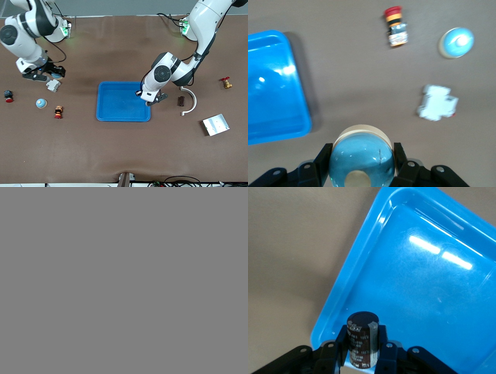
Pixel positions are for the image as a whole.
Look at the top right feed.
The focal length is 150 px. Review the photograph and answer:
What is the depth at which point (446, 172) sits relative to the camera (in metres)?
0.099

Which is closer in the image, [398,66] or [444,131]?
[398,66]

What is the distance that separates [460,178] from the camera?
0.094m

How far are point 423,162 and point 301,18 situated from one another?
485mm

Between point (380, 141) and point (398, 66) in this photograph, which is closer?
point (380, 141)

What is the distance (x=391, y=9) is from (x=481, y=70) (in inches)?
9.94

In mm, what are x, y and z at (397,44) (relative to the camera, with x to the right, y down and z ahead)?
(55, -109, 330)

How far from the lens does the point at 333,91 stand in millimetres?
386

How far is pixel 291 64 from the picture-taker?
0.347 meters

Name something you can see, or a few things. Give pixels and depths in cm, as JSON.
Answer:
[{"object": "pale-blue domed bell", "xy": [362, 160], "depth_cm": 11.3}]

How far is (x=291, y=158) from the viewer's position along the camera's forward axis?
43.5cm

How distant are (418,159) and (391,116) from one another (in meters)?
0.142

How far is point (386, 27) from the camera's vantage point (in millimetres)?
347

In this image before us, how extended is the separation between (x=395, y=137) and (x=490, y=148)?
248mm

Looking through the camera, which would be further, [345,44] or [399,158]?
[345,44]

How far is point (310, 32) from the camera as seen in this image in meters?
0.362

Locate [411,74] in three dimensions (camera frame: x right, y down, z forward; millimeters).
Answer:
(94, -49, 364)

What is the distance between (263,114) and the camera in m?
0.407
